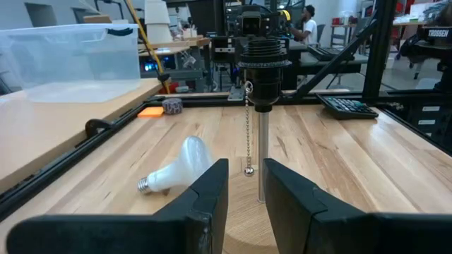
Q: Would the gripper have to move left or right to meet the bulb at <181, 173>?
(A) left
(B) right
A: A
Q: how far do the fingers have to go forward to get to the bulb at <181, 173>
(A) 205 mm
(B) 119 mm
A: A
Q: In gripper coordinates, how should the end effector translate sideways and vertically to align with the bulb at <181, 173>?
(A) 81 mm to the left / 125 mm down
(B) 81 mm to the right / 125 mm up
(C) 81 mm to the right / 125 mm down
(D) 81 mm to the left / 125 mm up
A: A
